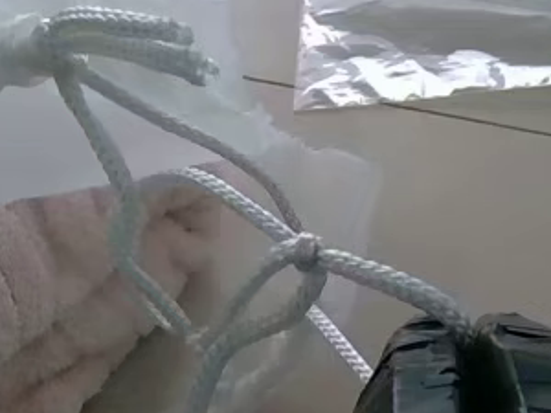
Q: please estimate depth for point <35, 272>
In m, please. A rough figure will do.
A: around 0.14 meters
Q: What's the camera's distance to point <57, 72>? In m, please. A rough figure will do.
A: around 0.13 meters
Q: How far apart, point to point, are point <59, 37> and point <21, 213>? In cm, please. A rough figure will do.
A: around 4 centimeters
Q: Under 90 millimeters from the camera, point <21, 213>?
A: nope
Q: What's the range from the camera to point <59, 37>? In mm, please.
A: around 118 millimeters
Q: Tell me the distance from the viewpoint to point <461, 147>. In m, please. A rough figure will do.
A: around 0.20 meters
